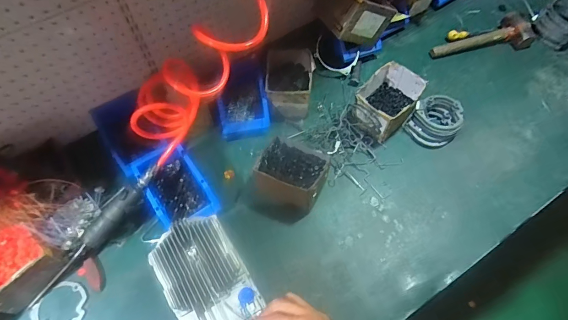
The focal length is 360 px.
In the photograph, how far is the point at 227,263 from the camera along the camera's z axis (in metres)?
0.566

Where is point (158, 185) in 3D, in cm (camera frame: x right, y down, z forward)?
(-27.9, 5.8, 79.9)

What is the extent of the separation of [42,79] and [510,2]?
1.238 metres

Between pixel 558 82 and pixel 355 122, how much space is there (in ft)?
1.811

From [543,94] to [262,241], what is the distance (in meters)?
0.794

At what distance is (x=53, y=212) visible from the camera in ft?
2.214

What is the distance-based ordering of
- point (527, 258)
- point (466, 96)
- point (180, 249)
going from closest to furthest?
point (180, 249) → point (466, 96) → point (527, 258)

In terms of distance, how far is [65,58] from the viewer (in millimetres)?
728

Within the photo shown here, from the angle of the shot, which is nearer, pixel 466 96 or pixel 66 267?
pixel 66 267

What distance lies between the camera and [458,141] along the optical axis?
85.3 centimetres

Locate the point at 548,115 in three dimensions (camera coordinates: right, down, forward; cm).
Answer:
(64.9, -10.9, 88.1)

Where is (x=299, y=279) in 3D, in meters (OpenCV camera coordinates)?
(0.032, 0.242, 0.722)

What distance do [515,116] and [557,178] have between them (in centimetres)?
17.5

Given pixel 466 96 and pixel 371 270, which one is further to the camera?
pixel 466 96

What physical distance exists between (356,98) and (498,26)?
0.532m

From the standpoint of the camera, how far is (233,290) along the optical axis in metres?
0.558

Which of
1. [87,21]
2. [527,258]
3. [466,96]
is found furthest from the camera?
[527,258]

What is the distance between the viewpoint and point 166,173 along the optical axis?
81.1 cm

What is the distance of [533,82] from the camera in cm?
91.9

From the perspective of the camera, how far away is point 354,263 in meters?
0.729

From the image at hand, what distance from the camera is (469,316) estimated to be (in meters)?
1.341

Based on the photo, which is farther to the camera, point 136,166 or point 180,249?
point 136,166

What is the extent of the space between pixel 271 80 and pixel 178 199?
37.0 cm
